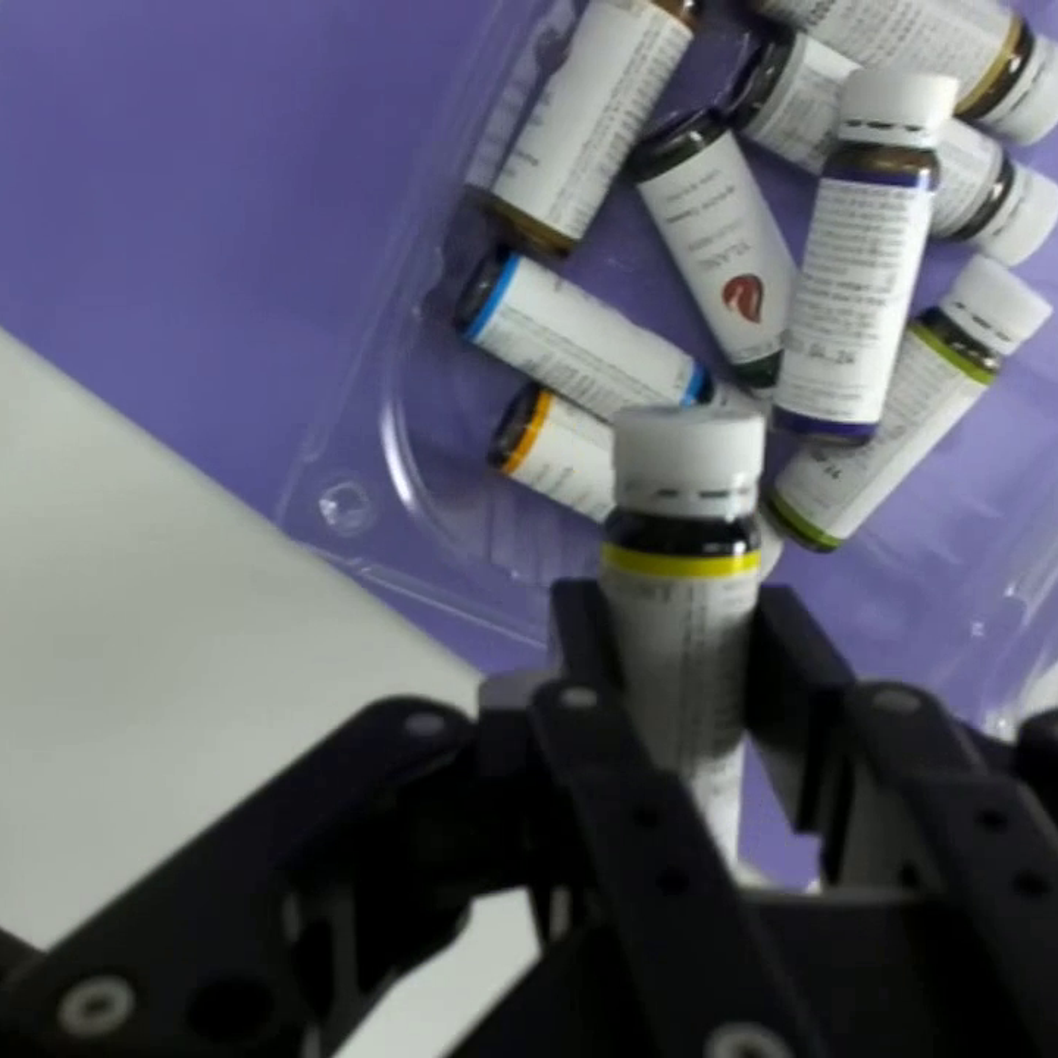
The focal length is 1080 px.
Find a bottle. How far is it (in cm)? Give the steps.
Location: (966, 335)
Edge pixels: (790, 537), (1017, 279)
Apparent span = sqrt((1017 - 790)**2 + (537 - 279)**2) = 344 px
Actual span ~ 7.9 cm
Distance from the camera = focal length * actual span / apparent span = 1080 * 7.9 / 344 = 24.8 cm
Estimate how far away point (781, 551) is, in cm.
30.3
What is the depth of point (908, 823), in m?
0.100
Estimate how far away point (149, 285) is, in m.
0.272
